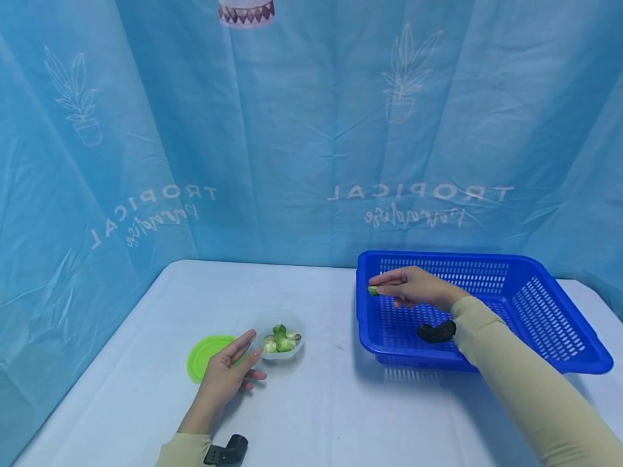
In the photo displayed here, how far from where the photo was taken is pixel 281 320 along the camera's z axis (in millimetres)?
675

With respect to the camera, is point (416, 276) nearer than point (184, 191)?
Yes

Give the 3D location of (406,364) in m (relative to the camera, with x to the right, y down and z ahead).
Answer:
(0.170, 0.262, 0.579)

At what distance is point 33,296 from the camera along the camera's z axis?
0.423m

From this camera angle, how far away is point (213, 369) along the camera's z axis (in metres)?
0.499

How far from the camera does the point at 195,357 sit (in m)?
0.578

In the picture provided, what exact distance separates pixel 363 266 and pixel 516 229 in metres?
0.356

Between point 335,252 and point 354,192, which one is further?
point 335,252

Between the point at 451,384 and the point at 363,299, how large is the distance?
21.1 cm

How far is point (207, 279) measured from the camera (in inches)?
31.23

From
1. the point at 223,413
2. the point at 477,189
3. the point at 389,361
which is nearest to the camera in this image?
the point at 223,413

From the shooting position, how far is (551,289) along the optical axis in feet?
1.941

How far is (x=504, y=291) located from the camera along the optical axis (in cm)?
68.7

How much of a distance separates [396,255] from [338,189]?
20.3 centimetres

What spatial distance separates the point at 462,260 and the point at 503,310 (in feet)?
0.440

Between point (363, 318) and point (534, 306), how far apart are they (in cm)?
33.5

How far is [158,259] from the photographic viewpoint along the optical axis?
79.0 centimetres

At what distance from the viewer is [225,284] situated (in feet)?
2.543

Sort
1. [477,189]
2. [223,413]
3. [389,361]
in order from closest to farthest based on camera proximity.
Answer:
[223,413], [389,361], [477,189]

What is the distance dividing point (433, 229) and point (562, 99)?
33.9 centimetres

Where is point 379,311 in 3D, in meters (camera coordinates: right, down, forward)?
(0.121, 0.156, 0.575)

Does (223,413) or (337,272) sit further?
(337,272)

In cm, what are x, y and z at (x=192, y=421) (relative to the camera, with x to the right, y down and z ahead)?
(-16.6, 29.2, 42.8)
